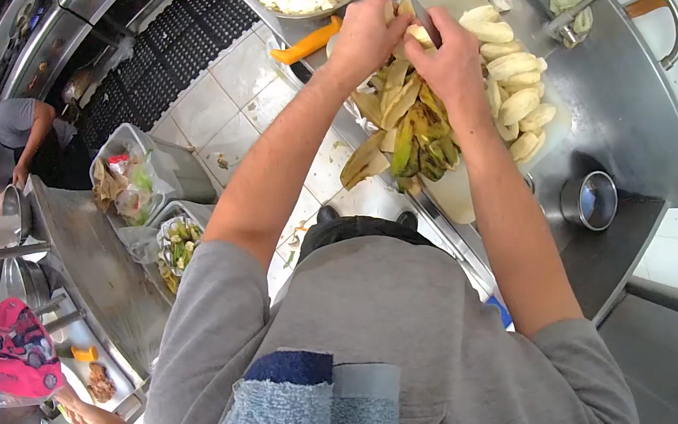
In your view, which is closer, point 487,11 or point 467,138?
point 467,138

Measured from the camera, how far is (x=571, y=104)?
61.5cm

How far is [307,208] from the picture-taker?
1.306 metres

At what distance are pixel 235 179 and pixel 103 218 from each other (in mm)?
932

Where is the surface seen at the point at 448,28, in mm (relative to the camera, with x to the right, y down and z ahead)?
(116, -200, 269)

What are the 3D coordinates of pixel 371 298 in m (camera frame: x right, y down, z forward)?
(0.031, 0.085, 0.289)

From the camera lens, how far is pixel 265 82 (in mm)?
1280

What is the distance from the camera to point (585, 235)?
0.693 metres

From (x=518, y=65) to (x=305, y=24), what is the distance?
0.379 metres

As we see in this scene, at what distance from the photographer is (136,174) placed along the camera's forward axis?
871mm

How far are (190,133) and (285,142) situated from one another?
1.218 metres

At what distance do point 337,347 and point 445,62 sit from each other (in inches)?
11.98

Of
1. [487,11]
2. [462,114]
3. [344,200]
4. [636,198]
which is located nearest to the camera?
[462,114]

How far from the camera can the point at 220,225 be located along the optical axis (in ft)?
0.944

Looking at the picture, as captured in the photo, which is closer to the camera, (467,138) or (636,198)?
(467,138)

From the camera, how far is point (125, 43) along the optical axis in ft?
3.756

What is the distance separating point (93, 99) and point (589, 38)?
7.076ft

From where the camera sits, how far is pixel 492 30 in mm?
371

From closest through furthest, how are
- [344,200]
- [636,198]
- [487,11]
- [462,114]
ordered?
[462,114] → [487,11] → [636,198] → [344,200]

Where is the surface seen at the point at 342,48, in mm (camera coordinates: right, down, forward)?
(1, -180, 300)

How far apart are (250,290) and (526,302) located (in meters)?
0.275

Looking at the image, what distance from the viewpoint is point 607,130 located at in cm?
55.7
